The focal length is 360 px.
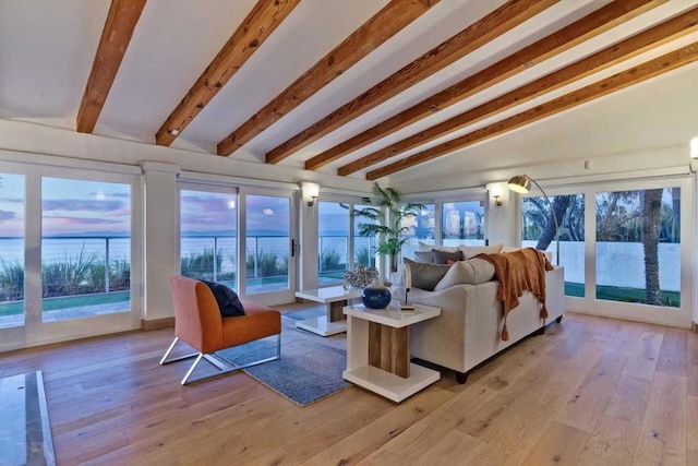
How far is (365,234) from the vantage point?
277 inches

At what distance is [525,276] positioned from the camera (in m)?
3.46

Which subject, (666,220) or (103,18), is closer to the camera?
(103,18)

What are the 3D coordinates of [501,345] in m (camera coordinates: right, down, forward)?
(1.35, 0.99, 3.16)

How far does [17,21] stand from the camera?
2.44m

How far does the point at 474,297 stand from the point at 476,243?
3.81 meters

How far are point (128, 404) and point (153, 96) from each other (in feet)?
9.16

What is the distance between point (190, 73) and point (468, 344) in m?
3.29

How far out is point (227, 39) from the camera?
2779mm

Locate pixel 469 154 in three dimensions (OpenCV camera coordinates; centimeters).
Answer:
(202, -131, 597)

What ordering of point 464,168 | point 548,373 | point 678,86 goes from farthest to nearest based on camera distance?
point 464,168, point 678,86, point 548,373

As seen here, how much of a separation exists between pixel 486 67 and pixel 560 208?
2.85 meters

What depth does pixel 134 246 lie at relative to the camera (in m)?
4.23

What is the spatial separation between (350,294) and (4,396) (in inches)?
114

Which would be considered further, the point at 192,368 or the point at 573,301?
the point at 573,301

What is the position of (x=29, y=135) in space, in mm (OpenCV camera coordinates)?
(-3140, -956, 3516)

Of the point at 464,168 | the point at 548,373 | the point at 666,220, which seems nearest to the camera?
the point at 548,373

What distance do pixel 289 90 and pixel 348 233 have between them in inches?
144

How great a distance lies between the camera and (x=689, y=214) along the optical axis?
4.26 metres

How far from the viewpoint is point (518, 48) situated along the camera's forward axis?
318 cm

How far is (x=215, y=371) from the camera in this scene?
117 inches

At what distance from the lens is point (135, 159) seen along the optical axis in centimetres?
418

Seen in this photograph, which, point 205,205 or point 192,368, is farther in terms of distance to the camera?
point 205,205
